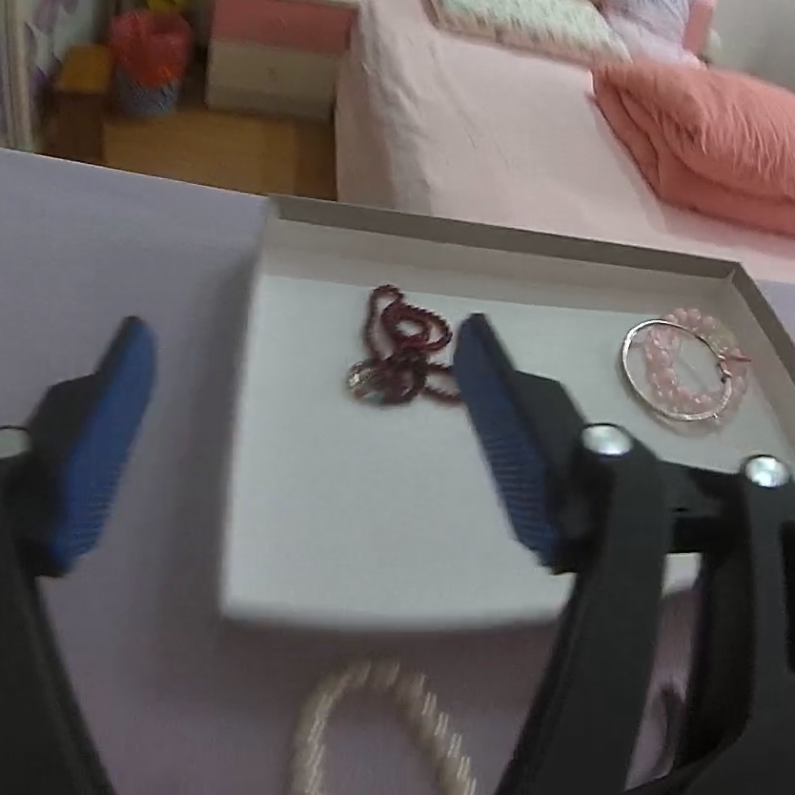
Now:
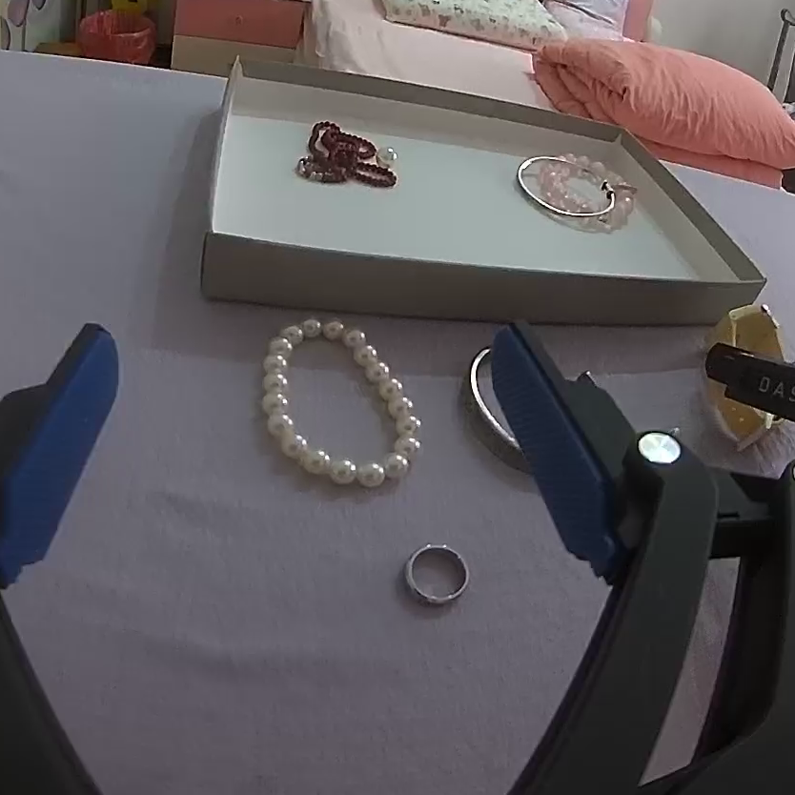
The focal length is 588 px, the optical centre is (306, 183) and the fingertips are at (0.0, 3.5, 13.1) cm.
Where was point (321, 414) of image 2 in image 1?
[362, 785]
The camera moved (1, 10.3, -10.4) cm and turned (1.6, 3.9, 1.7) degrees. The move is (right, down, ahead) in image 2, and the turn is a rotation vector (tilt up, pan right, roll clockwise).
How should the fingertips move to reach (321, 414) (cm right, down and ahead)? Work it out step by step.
Same point in image 1: (362, 785)
Lens distortion: too large to triangulate
Depth by eye ≈ 20.5 cm
Right of the camera ≈ 0.6 cm
Down from the camera ≈ 8.5 cm
From the fingertips = (right, down, depth) - fingertips = (0.6, 8.5, 20.5) - (0.0, 3.5, 13.1) = (0.6, 5.0, 7.4) cm
Between the fingers? no
